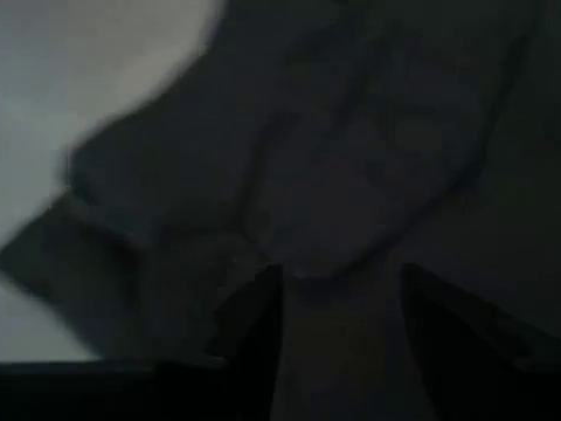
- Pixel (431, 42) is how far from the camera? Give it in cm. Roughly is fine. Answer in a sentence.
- The depth at pixel (431, 42) is 25 cm.
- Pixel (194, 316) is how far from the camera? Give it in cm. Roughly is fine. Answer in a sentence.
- The estimated depth of pixel (194, 316) from the camera is 23 cm.
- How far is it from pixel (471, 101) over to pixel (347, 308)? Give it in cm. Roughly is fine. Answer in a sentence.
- The real-world distance between pixel (471, 101) and pixel (347, 308) is approximately 16 cm.
